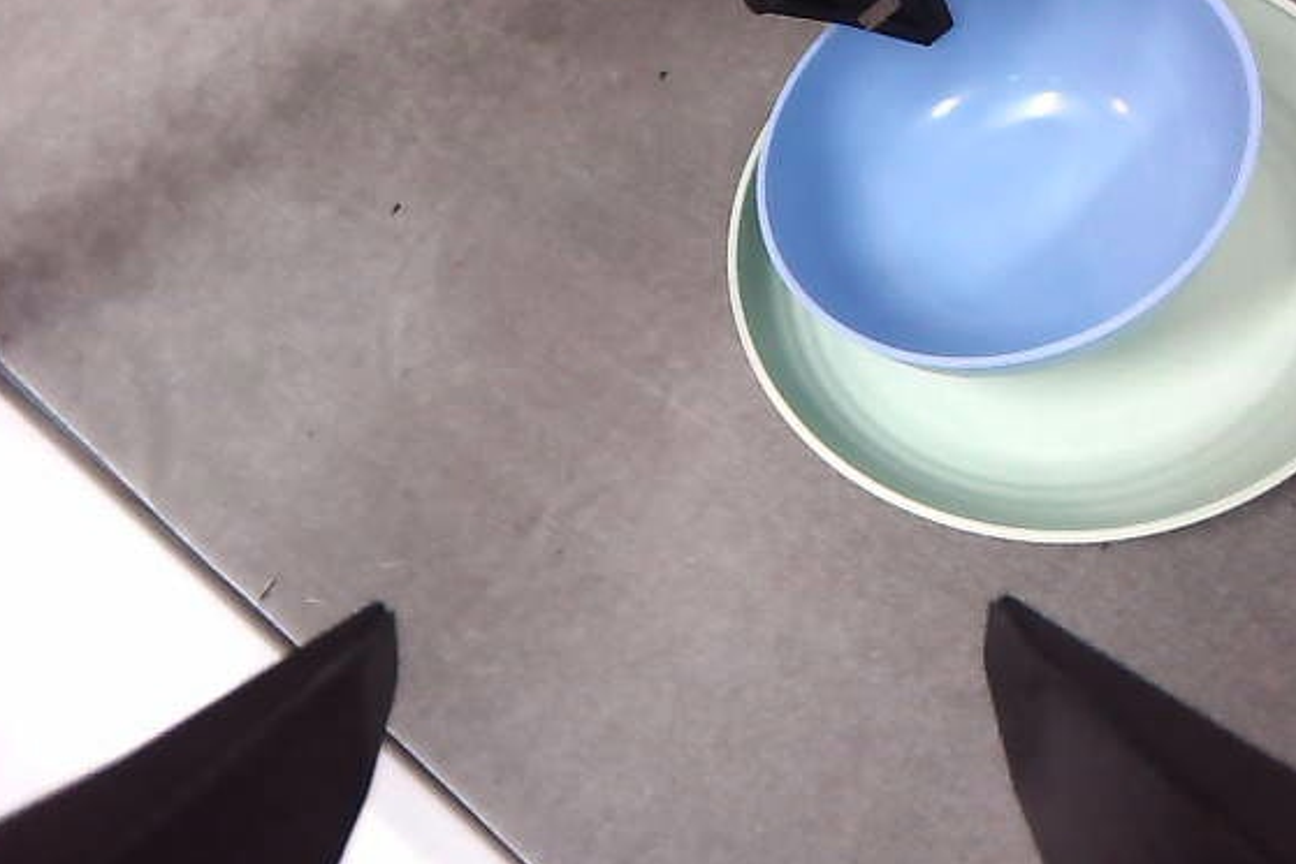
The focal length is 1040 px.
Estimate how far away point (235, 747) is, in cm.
8.8
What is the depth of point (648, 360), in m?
0.371
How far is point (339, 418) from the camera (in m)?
0.401
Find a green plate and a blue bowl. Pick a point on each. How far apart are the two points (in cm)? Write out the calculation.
Green plate: at (1169, 422), depth ≈ 30.9 cm
Blue bowl: at (988, 195), depth ≈ 34.8 cm
Gap in the image plane ≈ 8.5 cm
Depth gap = 34.8 - 30.9 = 3.9 cm
Straight-line distance = √(gap in the image plane² + depth gap²) = √(8.5² + 3.9²) = 9.4 cm
